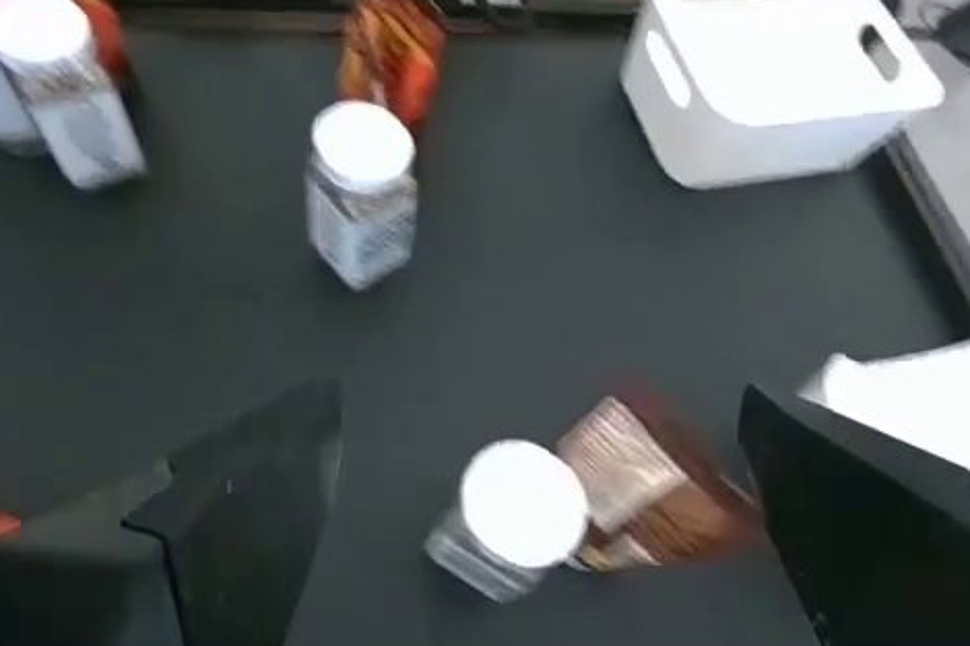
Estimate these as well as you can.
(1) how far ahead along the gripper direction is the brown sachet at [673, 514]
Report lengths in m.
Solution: 0.137 m
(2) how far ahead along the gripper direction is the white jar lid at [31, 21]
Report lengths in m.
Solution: 0.256 m
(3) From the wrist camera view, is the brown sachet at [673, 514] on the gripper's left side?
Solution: No
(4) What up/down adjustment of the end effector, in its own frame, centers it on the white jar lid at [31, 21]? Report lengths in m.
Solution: Up 0.066 m
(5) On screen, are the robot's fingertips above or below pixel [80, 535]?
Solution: Above
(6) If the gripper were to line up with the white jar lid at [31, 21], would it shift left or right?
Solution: Left
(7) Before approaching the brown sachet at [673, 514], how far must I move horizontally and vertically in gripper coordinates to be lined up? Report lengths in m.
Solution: Right 0.069 m and down 0.133 m
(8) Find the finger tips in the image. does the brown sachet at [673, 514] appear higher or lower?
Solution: Lower
